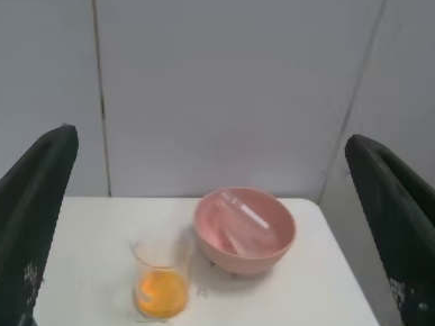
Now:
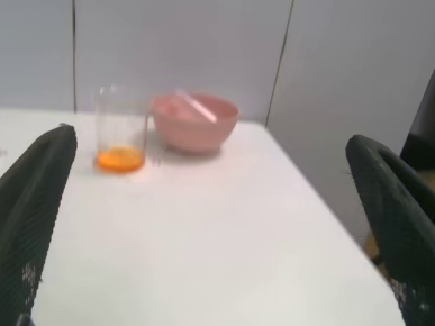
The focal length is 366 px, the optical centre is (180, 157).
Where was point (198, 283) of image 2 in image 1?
out of view
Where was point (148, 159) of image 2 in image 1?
[193, 287]
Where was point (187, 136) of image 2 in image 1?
[235, 266]
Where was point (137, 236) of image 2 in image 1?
out of view
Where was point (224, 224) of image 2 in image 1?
out of view
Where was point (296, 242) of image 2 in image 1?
out of view
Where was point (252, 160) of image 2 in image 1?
[307, 276]
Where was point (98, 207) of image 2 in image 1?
out of view
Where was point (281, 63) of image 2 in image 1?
[340, 139]
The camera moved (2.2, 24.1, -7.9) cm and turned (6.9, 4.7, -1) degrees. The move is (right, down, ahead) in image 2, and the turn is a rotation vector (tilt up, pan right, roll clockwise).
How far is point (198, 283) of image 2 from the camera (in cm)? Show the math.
Match in image 1: out of view, so can't triangulate
Depth ≈ 35.1 cm
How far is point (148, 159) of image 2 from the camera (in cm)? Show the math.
Match in image 1: (193, 287)
Lens distortion: small
With the camera's turn undone = (193, 287) rotated by (-6.9, -4.7, 1) degrees = (160, 339)
Shift in y = 339 − 159 = 180 px
Pixels from centre = 339 − 157 = 182 px
Depth = (focal length × move down − pixels from centre × move ahead) ÷ shift = (366 × 24.1 − 182 × (-7.9)) ÷ 180 = (8820.6 − (-1437.8)) ÷ 180 = 10258.4 ÷ 180 = 57.0 cm
